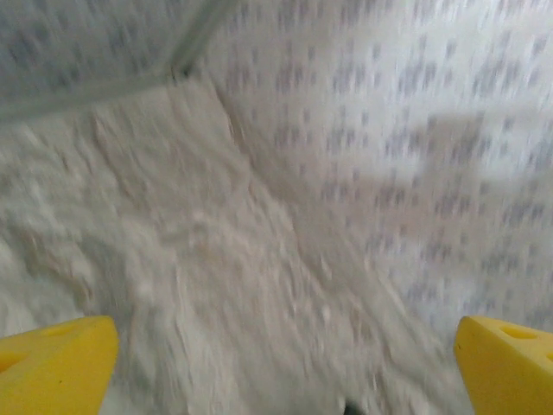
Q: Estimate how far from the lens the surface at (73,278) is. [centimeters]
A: 26.7cm
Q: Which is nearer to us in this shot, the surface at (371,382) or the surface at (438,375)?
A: the surface at (371,382)
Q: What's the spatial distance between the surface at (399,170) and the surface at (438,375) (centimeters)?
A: 33.9cm
